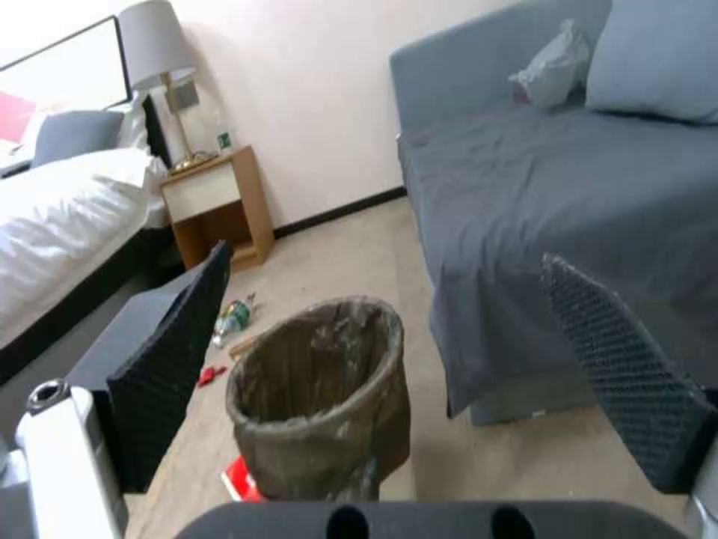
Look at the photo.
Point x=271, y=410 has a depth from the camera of 0.582 metres.
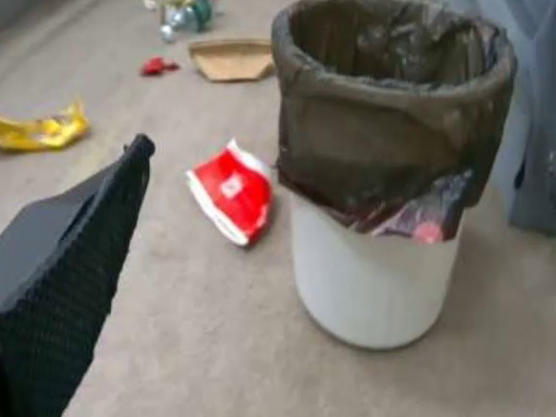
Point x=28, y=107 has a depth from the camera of 0.955 metres.
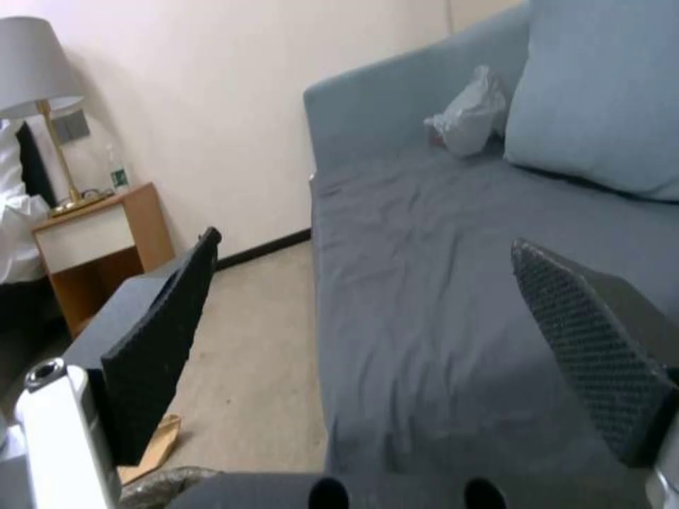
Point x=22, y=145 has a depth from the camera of 1.500 metres.
